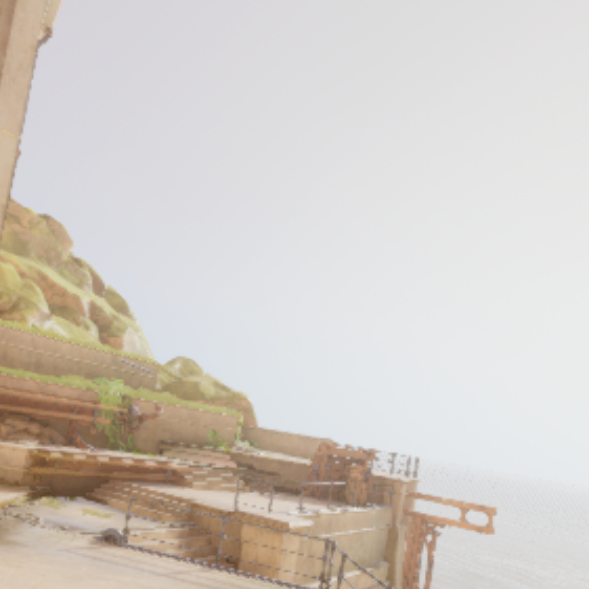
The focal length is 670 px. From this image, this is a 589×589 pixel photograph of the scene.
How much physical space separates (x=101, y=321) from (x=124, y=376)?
30.9 ft

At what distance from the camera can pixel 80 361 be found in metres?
23.2

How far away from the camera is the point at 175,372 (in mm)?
34841

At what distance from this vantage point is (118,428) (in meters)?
22.6

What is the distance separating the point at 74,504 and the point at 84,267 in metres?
23.0

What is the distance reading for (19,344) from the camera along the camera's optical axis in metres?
21.1

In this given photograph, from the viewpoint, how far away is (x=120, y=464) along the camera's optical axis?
18699 mm

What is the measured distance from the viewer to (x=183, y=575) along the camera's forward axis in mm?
11493

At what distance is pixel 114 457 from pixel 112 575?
934 centimetres

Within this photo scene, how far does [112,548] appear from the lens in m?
12.5

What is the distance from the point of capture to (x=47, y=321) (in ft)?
88.0

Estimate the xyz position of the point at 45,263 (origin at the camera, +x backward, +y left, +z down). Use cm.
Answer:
(-3408, 1324, -156)

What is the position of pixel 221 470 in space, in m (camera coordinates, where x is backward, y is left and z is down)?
(-23.29, 2.74, 6.36)

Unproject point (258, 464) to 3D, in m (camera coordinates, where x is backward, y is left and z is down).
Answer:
(-25.41, 1.51, 6.65)

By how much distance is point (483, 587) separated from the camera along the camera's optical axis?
5908cm

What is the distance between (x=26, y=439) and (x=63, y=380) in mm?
3535

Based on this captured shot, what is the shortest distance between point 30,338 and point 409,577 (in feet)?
56.9
